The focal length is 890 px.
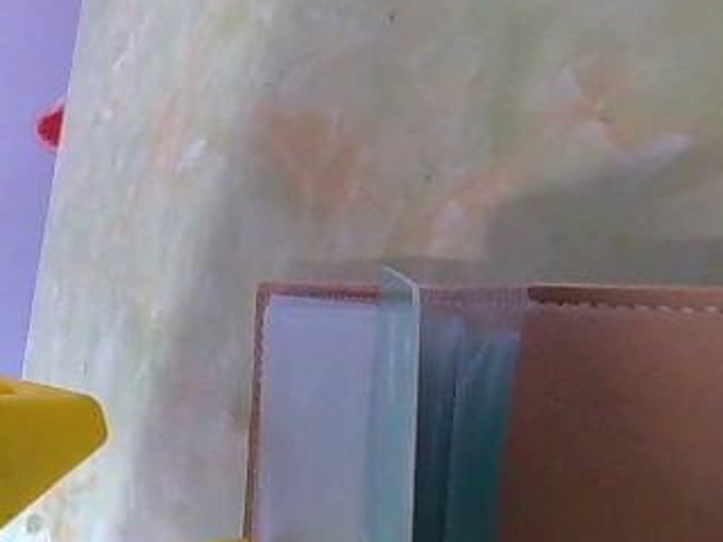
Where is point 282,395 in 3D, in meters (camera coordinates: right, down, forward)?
(-0.016, 0.026, 0.179)

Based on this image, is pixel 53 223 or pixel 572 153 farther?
pixel 53 223

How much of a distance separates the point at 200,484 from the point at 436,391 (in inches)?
5.53

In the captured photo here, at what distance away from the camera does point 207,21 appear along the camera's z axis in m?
0.32

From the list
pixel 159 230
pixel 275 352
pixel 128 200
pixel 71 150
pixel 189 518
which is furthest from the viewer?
pixel 71 150

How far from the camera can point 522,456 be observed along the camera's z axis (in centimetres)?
11.3

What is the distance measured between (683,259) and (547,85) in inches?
1.69

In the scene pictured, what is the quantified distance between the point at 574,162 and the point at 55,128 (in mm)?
586

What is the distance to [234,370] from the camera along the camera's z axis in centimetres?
23.8

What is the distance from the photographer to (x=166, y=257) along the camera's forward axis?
0.31 m

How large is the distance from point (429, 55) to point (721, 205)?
0.08 m

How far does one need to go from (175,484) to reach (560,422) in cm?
18.5

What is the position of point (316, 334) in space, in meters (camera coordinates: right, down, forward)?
(-0.009, 0.012, 0.168)

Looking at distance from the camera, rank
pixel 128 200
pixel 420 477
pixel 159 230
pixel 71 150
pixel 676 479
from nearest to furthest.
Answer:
pixel 676 479, pixel 420 477, pixel 159 230, pixel 128 200, pixel 71 150

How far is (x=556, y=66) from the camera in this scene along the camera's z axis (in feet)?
0.46

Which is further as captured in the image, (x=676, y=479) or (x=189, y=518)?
(x=189, y=518)

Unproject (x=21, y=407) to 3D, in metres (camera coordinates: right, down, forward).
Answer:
(-0.094, 0.038, 0.244)

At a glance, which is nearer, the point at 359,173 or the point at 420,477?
the point at 420,477

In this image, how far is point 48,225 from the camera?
0.56m

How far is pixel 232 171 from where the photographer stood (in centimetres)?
26.6

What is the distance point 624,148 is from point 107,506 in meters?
0.27

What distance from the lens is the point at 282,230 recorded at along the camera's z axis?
22.5cm

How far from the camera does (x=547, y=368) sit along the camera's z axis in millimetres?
111
